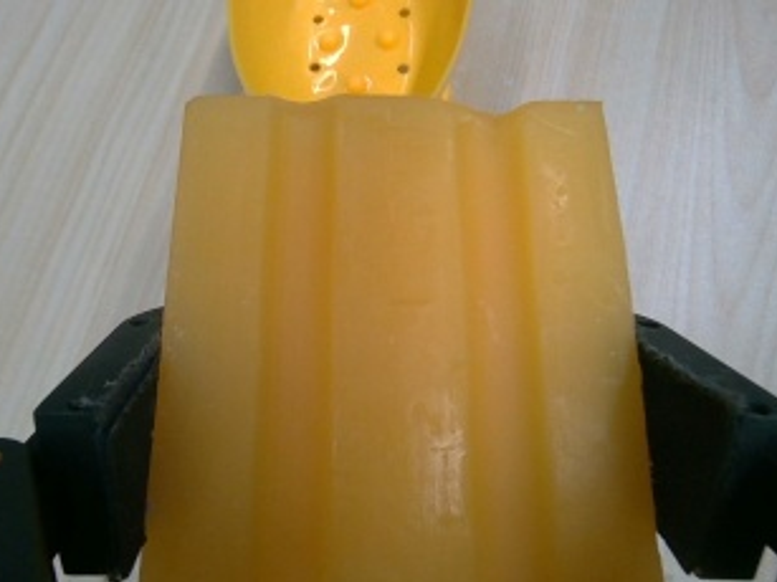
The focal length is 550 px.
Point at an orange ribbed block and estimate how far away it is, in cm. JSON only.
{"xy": [401, 461], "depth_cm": 7.2}
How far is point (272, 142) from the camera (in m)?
0.083
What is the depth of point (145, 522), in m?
0.073
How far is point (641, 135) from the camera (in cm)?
20.5
